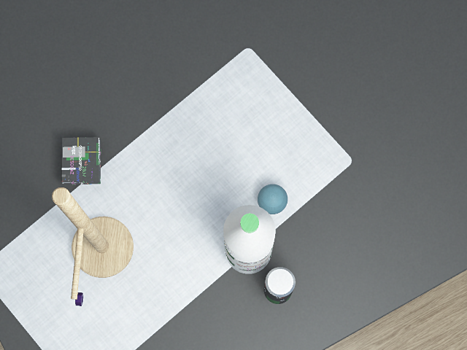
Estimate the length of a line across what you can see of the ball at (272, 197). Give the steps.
True size: about 5.6 cm
Opposite edges: (260, 189), (285, 207)
Apparent size = sqrt((285 - 260)^2 + (207 - 189)^2) = 31 px
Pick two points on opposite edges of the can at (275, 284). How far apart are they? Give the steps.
True size: about 5.0 cm
Opposite edges: (265, 281), (292, 290)
Apparent size = sqrt((292 - 265)^2 + (290 - 281)^2) = 28 px
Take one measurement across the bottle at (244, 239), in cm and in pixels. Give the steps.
True size: about 8.3 cm
Opposite edges: (224, 239), (273, 239)
Apparent size = 273 - 224 = 49 px
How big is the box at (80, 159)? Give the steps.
True size: about 9.1 cm
Opposite edges: (80, 137), (80, 184)
Apparent size = 184 - 137 = 47 px
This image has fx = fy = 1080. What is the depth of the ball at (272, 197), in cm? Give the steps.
Depth = focal length * true size / apparent size = 1080 * 5.6 / 31 = 195.1 cm
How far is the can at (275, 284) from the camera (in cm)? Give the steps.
Depth = focal length * true size / apparent size = 1080 * 5.0 / 28 = 192.9 cm
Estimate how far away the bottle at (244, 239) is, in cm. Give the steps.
Depth = focal length * true size / apparent size = 1080 * 8.3 / 49 = 182.9 cm
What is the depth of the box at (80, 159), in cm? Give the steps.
Depth = focal length * true size / apparent size = 1080 * 9.1 / 47 = 209.1 cm
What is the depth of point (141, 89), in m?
2.125
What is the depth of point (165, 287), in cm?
203.9
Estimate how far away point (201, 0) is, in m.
2.164
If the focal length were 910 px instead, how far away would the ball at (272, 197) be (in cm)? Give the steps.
Depth = focal length * true size / apparent size = 910 * 5.6 / 31 = 164.4 cm
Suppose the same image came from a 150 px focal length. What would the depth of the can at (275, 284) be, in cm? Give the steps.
Depth = focal length * true size / apparent size = 150 * 5.0 / 28 = 26.8 cm
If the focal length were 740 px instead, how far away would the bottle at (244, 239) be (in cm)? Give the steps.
Depth = focal length * true size / apparent size = 740 * 8.3 / 49 = 125.3 cm
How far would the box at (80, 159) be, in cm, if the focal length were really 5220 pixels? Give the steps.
Depth = focal length * true size / apparent size = 5220 * 9.1 / 47 = 1010.7 cm
